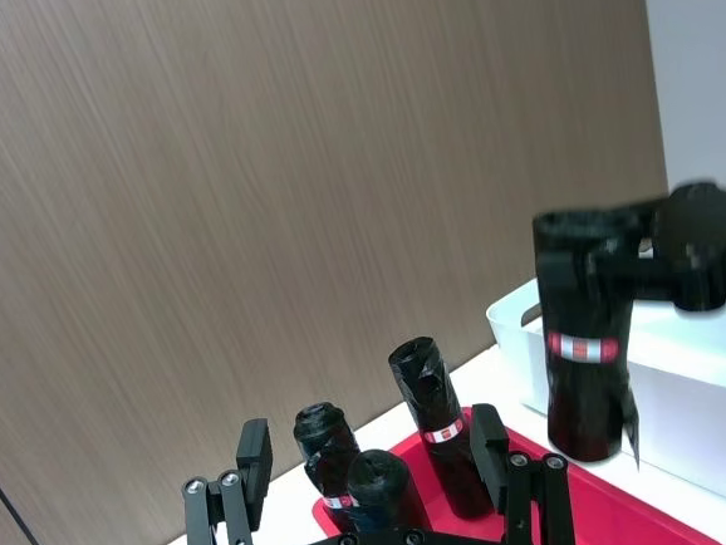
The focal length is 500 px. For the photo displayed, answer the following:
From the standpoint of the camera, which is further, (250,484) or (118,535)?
(118,535)

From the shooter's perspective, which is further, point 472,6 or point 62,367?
point 472,6

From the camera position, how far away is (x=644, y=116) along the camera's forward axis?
0.784m

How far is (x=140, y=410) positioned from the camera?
0.498 meters

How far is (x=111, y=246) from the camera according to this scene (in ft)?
1.528

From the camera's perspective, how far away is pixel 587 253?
0.242 metres

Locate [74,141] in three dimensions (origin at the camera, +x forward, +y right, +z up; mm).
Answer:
(440, -263, 120)

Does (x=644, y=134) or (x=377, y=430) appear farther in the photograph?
(x=644, y=134)

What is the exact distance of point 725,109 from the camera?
28.09 inches

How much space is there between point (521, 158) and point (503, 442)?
0.590 m

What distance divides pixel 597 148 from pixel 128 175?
0.649m

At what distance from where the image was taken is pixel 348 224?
0.579 meters

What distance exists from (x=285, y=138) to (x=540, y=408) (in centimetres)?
40.4

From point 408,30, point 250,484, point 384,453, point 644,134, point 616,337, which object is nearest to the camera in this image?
point 250,484

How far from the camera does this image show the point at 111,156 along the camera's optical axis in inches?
17.93

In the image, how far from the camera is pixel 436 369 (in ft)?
1.332

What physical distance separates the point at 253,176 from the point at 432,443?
318mm

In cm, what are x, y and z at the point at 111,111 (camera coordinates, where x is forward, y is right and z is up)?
(45.0, -23.5, 15.0)

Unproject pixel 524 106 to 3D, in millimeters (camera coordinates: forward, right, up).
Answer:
(674, 219, 227)

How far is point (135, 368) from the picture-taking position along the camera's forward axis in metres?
0.491

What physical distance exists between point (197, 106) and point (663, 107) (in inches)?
28.06

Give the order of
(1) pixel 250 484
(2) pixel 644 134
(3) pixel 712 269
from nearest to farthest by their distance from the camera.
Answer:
1. (1) pixel 250 484
2. (3) pixel 712 269
3. (2) pixel 644 134

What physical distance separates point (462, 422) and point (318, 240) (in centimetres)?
25.5
